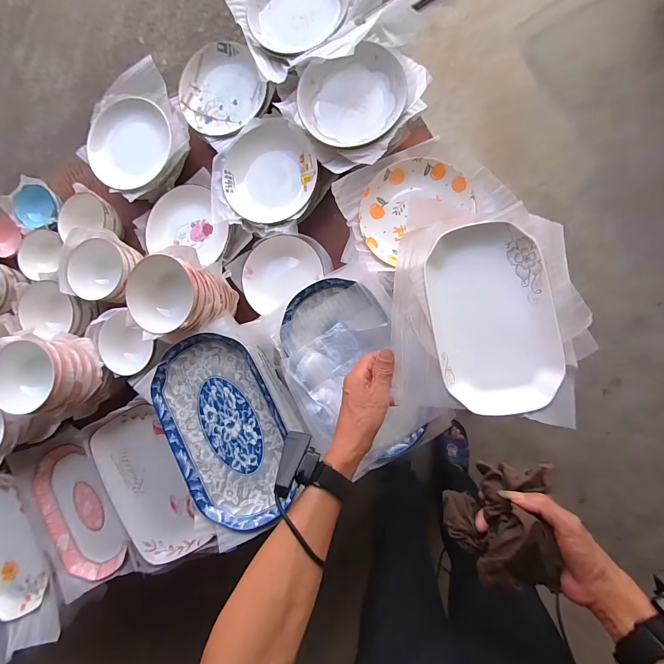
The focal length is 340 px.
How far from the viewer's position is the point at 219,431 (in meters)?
0.592

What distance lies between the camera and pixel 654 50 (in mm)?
1067

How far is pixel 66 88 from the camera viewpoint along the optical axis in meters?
1.443

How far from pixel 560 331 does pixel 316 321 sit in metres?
0.378

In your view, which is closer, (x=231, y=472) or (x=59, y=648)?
(x=231, y=472)

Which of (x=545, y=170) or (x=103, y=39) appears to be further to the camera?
(x=103, y=39)

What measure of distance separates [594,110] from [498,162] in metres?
0.318

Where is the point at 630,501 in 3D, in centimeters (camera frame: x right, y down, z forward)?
(96.9, 55.2, 111.2)

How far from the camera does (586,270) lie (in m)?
1.233

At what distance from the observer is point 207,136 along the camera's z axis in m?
0.740

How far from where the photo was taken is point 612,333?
119.4 cm

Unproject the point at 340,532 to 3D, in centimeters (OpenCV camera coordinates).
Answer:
(2.4, 54.3, 92.4)

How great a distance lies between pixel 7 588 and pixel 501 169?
1.816 m

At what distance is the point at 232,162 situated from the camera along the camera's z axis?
0.714 meters

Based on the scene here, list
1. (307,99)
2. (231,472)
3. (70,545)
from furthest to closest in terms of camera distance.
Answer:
(70,545), (307,99), (231,472)

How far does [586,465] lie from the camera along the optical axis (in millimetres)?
1141

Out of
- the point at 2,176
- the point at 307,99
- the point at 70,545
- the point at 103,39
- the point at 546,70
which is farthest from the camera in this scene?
the point at 2,176

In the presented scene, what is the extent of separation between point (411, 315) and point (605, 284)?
111.8cm

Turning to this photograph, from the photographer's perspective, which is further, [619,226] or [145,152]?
[619,226]

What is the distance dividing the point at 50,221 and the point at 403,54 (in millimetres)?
869

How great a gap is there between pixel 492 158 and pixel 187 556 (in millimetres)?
1485

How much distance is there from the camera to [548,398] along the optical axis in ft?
1.546

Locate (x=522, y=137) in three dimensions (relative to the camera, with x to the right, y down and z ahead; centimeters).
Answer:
(66.0, -67.5, 118.6)
